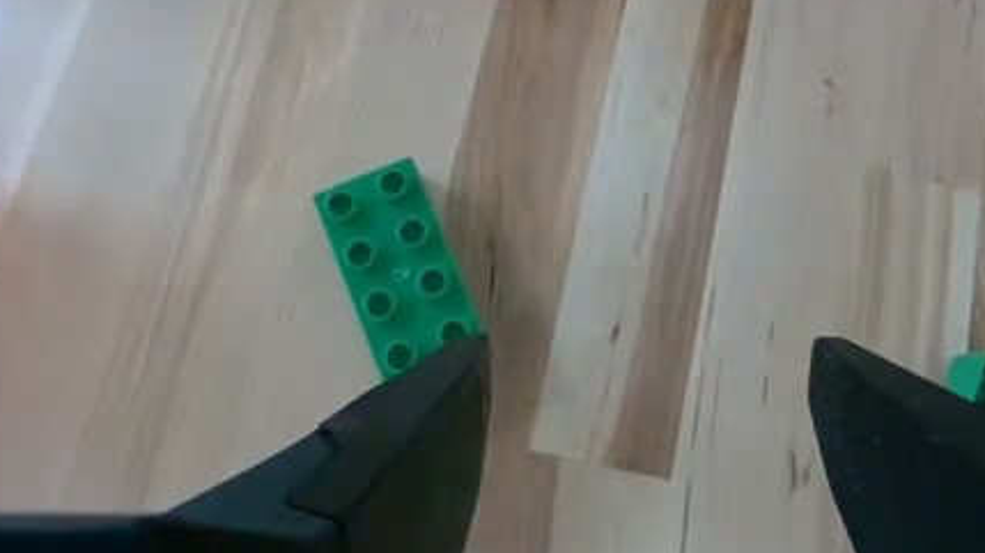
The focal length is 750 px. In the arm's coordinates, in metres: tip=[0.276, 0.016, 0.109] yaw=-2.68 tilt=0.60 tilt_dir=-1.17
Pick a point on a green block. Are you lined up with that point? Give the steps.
Green block: pixel (391, 267)
Spot straight below the gripper: (614, 408)
Offset right in the image ≈ -0.066 m
Offset up in the image ≈ 0.038 m
Image right, in the arm's axes = (cos(yaw), sin(yaw)) = (cos(-2.68), sin(-2.68)) = (-0.895, -0.445)
Image up, in the arm's axes = (-sin(yaw), cos(yaw)) = (0.445, -0.895)
Move = offset right * image right + offset up * image up = -0.066 * (-0.895, -0.445) + 0.038 * (0.445, -0.895) = (0.076, -0.005) m
Goal = tip + move = (0.276, 0.016) + (0.076, -0.005) = (0.352, 0.011) m
Distance to move = sqrt(0.076^2 + (-0.005)^2) = 0.076 m
Lined up (within 0.02 m)? 0.076 >= 0.02, so no
